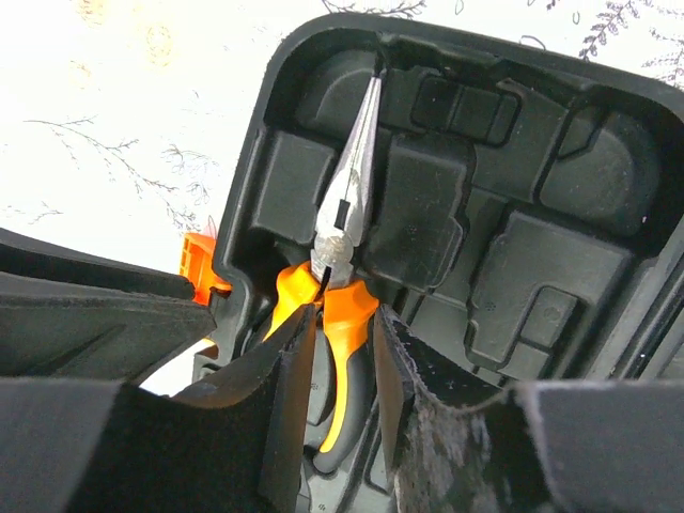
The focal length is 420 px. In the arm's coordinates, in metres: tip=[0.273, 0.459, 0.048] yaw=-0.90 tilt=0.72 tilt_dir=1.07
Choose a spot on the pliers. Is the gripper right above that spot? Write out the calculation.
Pliers: pixel (324, 282)
Going straight down, the gripper lands at: (354, 303)
Offset right in the image ≈ -0.011 m
Offset up in the image ≈ 0.007 m
Image right, in the arm's axes = (cos(yaw), sin(yaw)) = (cos(-0.90), sin(-0.90)) = (0.622, -0.783)
Image up, in the arm's axes = (-sin(yaw), cos(yaw)) = (0.783, 0.622)
Move = offset right × image right + offset up × image up = -0.011 × (0.622, -0.783) + 0.007 × (0.783, 0.622) = (-0.001, 0.013) m
Target = tip + move = (0.273, 0.459) + (-0.001, 0.013) = (0.272, 0.472) m
Distance to move = √((-0.001)² + 0.013²) = 0.013 m
Lined up (within 0.02 m)? 0.013 < 0.02, so yes
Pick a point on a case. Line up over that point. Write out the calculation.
Case: pixel (524, 245)
Going straight down, the gripper lands at: (354, 303)
Offset right in the image ≈ 0.058 m
Offset up in the image ≈ 0.025 m
Image right, in the arm's axes = (cos(yaw), sin(yaw)) = (cos(-0.90), sin(-0.90)) = (0.622, -0.783)
Image up, in the arm's axes = (-sin(yaw), cos(yaw)) = (0.783, 0.622)
Move = offset right × image right + offset up × image up = 0.058 × (0.622, -0.783) + 0.025 × (0.783, 0.622) = (0.056, -0.030) m
Target = tip + move = (0.273, 0.459) + (0.056, -0.030) = (0.329, 0.429) m
Distance to move = √(0.056² + (-0.030)²) = 0.064 m
Lined up before the move (within 0.02 m)? 0.064 ≥ 0.02, so no
